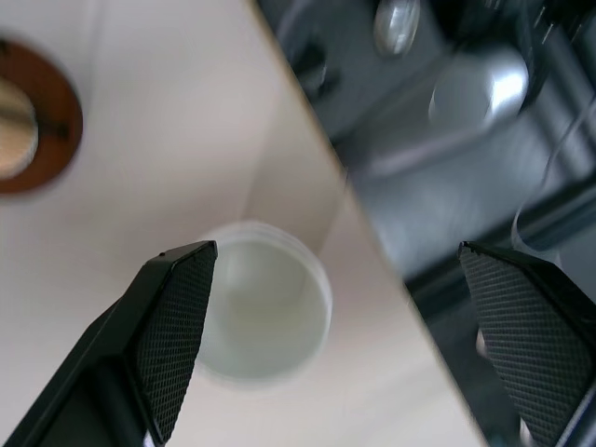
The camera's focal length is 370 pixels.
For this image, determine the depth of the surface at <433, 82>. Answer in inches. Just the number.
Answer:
14.1
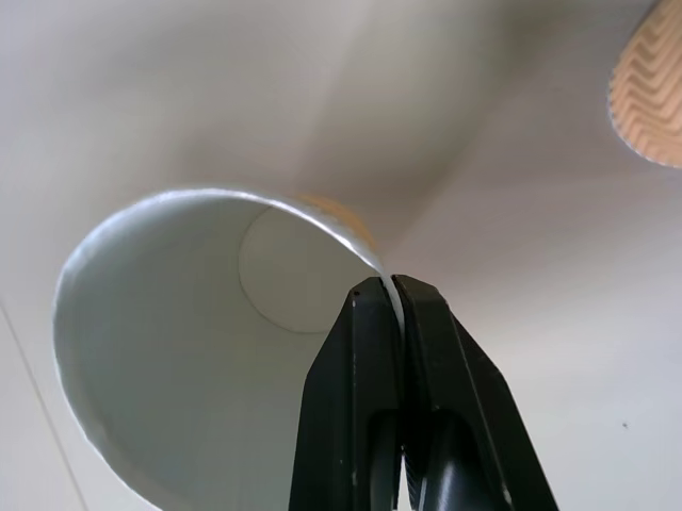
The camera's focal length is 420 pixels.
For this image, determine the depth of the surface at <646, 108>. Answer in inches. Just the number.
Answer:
5.6
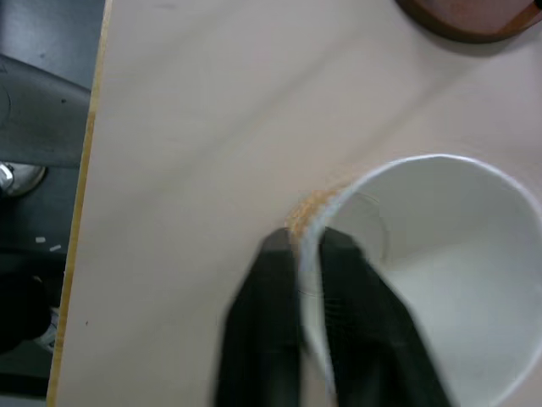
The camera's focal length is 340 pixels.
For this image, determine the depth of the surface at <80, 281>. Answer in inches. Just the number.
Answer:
6.5
